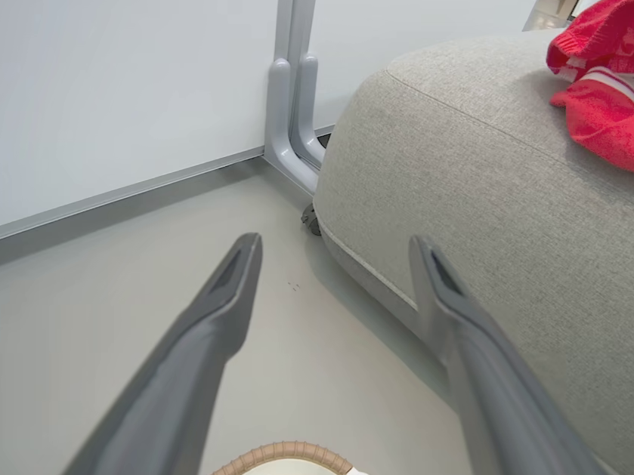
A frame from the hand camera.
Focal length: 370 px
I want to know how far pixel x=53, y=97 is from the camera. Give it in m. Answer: 0.411
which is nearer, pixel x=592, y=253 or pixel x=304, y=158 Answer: pixel x=592, y=253
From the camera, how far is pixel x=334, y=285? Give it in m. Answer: 0.579
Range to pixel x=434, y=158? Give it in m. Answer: 0.349
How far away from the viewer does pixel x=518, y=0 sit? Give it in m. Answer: 1.005
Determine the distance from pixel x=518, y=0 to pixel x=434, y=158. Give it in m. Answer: 1.004
